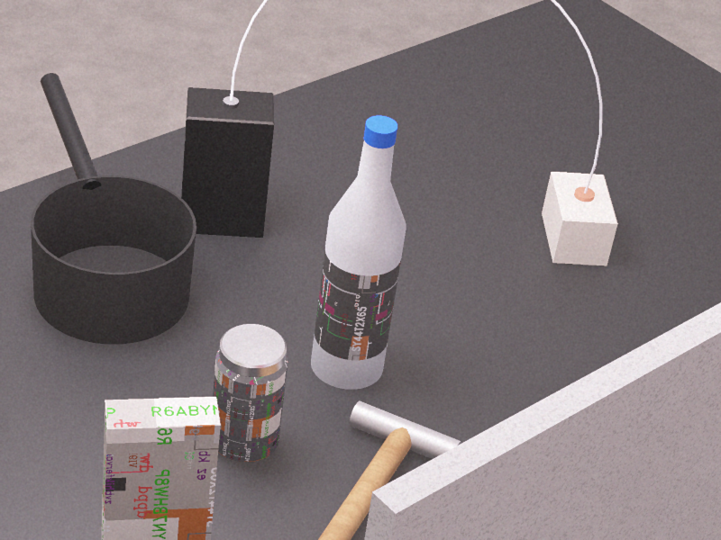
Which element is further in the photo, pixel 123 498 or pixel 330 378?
pixel 330 378

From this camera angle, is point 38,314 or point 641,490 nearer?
point 641,490

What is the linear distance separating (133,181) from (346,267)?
0.30 meters

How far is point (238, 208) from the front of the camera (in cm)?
189.6

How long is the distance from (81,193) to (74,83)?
5.371 feet

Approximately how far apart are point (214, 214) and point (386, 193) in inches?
13.29

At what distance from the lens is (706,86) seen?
90.58 inches

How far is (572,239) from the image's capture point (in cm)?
192.8

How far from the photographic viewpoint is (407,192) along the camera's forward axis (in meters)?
2.03

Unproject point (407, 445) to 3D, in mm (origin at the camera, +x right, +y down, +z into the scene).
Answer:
(46, 171, 1660)

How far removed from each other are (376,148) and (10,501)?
471 mm

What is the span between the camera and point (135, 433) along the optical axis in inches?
56.10

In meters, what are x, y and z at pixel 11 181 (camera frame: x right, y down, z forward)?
(-0.643, -0.163, 3.128)

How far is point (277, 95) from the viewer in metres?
2.16

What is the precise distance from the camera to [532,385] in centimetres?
177.9

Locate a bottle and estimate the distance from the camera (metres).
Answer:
(360, 269), 1.646 metres

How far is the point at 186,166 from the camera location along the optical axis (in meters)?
1.86

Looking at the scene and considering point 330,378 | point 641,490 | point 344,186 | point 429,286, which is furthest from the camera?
point 344,186

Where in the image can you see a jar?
[250, 391]
